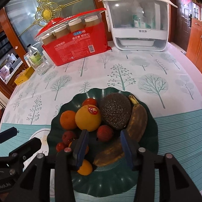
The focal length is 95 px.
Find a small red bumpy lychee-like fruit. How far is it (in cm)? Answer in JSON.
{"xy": [104, 133], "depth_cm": 16.6}
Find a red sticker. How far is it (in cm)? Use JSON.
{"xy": [92, 110], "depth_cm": 17.6}
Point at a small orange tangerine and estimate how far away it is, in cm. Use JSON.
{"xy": [84, 167], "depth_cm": 14.2}
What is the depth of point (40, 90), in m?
0.346
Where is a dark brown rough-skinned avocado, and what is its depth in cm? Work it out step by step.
Pixel: (116, 110)
Edge pixels: (100, 102), (130, 118)
Size in pixels = √((130 − 100)² + (118 − 102)²) = 34 px
Physical size ≈ 6.4 cm
Distance = focal length × physical size ÷ size in pixels = 95 × 6.4 ÷ 34 = 17.9 cm
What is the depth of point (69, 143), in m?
0.174
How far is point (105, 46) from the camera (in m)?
0.375
